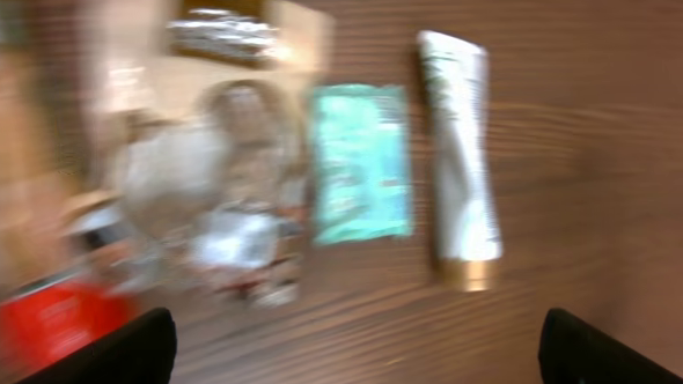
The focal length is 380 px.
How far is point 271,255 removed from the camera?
278mm

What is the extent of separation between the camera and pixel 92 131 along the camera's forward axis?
0.265 m

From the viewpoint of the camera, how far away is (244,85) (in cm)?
26.5

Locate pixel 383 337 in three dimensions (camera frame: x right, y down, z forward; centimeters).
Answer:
(3.8, 12.9, 33.0)

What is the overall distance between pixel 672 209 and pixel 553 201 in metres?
0.174

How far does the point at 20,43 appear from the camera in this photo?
0.751ft

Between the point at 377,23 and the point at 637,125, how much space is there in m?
0.313

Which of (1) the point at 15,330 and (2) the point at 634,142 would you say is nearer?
(1) the point at 15,330

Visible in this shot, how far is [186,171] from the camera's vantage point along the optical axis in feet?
0.864

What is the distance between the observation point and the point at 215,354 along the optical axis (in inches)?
11.52

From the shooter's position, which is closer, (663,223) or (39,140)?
(39,140)

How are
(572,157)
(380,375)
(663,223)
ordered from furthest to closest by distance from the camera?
(663,223)
(572,157)
(380,375)

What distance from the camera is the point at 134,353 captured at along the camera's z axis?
3.13 inches

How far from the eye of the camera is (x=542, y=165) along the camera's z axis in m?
0.368

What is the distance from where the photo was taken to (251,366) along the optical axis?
0.986 feet

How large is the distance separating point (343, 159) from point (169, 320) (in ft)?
0.677

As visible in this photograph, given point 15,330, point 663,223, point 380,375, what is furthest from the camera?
point 663,223

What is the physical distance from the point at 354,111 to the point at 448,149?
85 millimetres

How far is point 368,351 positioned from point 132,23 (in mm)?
307

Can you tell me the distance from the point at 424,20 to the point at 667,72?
0.305m

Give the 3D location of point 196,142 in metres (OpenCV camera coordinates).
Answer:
(-0.101, -0.034, 0.264)

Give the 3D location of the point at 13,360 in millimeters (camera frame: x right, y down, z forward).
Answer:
(-222, 114, 258)

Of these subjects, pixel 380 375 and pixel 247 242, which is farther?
pixel 380 375
